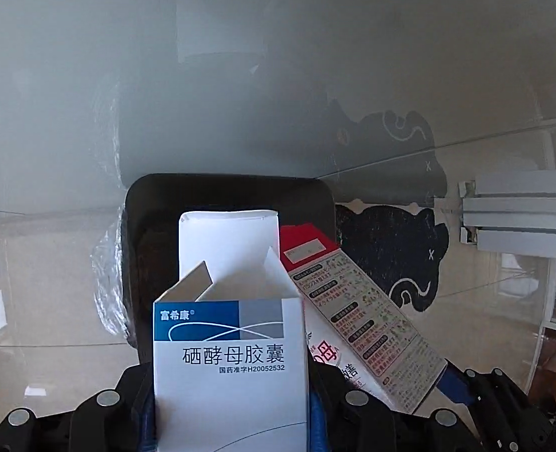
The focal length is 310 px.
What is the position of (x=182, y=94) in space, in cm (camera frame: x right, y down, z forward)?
(-3.0, -4.5, 9.3)

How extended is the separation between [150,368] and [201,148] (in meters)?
0.123

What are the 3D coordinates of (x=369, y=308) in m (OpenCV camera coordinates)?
(0.054, 0.046, 0.168)

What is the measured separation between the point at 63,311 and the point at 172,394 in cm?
58.7

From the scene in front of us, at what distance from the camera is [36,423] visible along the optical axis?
48 millimetres

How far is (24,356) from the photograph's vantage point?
1.464 feet

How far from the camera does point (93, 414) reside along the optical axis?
0.055 meters

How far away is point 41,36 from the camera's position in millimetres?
42

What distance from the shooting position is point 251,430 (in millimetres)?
70

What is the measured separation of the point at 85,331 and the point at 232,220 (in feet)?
1.867

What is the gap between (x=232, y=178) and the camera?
0.831ft

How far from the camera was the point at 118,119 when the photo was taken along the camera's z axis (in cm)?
10.5

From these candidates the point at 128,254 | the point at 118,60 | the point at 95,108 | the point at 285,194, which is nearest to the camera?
the point at 118,60

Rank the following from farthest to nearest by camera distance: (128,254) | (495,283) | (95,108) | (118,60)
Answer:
(495,283)
(128,254)
(95,108)
(118,60)

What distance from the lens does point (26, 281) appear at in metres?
0.453

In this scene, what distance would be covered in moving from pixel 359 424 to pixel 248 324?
0.133ft

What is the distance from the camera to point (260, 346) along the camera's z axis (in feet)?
0.261

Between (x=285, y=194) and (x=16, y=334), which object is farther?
(x=16, y=334)

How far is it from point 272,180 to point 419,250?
2.346 feet

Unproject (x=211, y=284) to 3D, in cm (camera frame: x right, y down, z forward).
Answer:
(-2.6, 2.3, 11.6)

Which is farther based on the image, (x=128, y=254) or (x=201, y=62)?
(x=128, y=254)

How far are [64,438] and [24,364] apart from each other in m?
0.671

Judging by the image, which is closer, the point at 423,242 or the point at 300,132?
the point at 300,132
